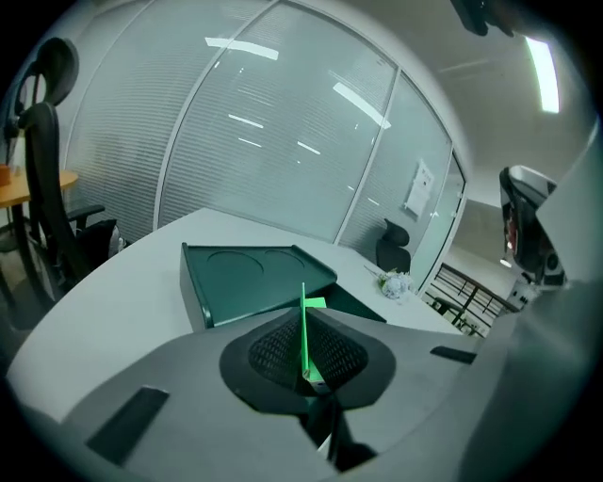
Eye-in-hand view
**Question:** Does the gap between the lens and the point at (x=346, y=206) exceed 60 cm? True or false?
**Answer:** True

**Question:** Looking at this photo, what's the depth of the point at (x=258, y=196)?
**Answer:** About 78.7 cm from the camera.

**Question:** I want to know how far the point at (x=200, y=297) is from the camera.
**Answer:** 12.1 cm, roughly.

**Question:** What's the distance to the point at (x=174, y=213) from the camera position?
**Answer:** Close to 66.8 cm.

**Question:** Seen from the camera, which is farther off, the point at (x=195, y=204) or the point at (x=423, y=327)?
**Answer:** The point at (x=195, y=204) sits farther back.

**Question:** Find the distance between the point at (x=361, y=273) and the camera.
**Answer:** I'd say 62.0 cm.

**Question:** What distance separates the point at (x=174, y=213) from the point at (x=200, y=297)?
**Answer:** The distance is about 87.9 cm.

